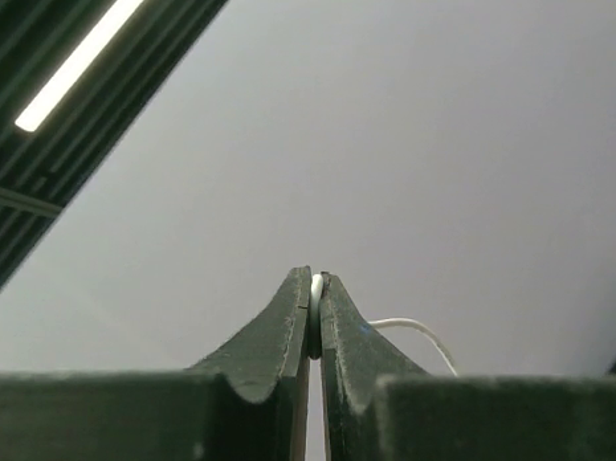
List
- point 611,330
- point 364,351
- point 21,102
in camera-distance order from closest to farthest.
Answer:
1. point 364,351
2. point 611,330
3. point 21,102

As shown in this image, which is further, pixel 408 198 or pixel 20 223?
pixel 20 223

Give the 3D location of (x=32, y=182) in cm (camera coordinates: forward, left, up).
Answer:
(237.5, 125.3, 22.1)

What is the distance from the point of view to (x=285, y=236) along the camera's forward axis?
72.5cm

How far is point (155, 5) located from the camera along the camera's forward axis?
2363 millimetres

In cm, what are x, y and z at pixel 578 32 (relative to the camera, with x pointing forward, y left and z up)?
(74.3, -39.8, 29.2)

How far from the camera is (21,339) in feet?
2.37

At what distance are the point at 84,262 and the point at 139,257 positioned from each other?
0.08 metres

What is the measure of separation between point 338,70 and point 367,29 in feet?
0.25

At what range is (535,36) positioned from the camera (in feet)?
2.44

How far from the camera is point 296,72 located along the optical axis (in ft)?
2.45

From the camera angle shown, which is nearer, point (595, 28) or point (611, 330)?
point (611, 330)

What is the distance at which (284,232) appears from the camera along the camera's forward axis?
0.72 m

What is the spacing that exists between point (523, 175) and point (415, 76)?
0.21 metres

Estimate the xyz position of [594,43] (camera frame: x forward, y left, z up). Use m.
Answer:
(0.741, -0.421, 0.276)

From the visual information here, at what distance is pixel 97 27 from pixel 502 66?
1.92 meters

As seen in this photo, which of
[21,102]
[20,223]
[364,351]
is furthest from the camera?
[20,223]

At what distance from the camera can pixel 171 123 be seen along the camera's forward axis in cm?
74.4

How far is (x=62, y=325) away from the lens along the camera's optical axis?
2.368 feet

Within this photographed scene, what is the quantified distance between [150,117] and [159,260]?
205mm

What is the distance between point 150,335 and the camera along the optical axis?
2.352ft

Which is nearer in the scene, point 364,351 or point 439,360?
point 364,351

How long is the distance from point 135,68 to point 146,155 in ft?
6.51
